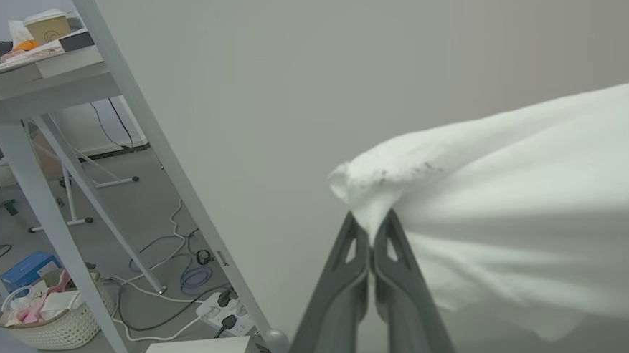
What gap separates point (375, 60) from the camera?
0.37 metres

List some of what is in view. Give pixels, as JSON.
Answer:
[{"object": "white sleeve", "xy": [579, 220]}]

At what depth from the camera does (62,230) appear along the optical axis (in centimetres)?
84.5

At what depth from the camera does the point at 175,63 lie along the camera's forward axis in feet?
1.39

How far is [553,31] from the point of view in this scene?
0.32 m

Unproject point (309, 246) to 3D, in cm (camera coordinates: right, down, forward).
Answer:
(-0.7, 10.7, 53.2)

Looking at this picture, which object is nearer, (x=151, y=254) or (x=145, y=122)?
(x=145, y=122)

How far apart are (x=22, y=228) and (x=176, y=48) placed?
7.041 feet

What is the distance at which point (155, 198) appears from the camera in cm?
198.5

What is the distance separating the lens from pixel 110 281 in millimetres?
1383

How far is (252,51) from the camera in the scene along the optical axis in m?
0.40

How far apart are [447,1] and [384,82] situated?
0.10 metres

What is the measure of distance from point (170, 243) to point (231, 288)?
0.55 metres

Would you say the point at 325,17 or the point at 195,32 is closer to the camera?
the point at 325,17

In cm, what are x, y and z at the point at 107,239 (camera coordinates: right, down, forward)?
(-94.0, 29.2, 169.7)

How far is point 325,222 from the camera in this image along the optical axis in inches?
19.78

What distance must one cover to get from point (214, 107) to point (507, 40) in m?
0.33

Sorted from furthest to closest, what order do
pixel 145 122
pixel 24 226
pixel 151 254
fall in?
pixel 24 226 → pixel 151 254 → pixel 145 122
